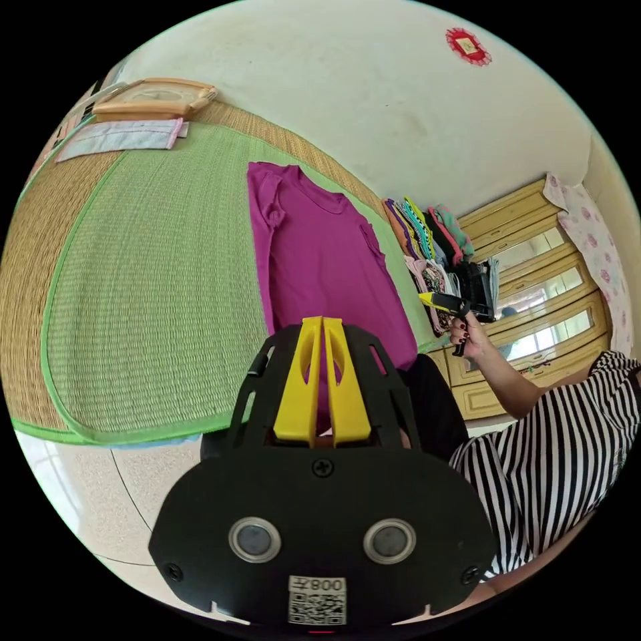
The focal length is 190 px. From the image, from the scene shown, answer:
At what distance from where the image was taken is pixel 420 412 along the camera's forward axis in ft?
1.402

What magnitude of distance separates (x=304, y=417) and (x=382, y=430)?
0.030 metres

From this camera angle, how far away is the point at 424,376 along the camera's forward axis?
1.620 ft

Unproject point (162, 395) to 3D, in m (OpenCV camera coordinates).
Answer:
(-0.159, 0.068, 0.137)

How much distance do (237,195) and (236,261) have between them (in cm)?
15.6

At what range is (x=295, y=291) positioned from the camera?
0.299 meters

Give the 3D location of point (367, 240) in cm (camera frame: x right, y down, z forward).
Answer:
(14.0, -27.9, 56.2)

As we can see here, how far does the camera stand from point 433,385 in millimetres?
479

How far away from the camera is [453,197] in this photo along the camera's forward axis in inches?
38.82

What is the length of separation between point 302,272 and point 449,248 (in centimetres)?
118.7

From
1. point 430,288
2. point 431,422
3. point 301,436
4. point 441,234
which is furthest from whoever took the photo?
point 441,234

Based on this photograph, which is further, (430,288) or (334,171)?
(430,288)

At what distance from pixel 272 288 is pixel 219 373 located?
0.143m

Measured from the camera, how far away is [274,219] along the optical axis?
299 millimetres

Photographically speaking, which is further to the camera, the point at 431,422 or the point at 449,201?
the point at 449,201

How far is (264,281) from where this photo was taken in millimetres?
257

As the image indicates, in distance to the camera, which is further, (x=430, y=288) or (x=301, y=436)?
(x=430, y=288)

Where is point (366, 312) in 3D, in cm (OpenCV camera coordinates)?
(9.5, -3.2, 42.1)

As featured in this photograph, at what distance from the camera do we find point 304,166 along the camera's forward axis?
19.01 inches

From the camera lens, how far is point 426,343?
26.60 inches

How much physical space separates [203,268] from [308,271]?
0.590ft

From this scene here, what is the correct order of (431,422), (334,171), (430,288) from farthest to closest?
(430,288) → (334,171) → (431,422)

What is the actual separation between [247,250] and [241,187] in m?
0.163
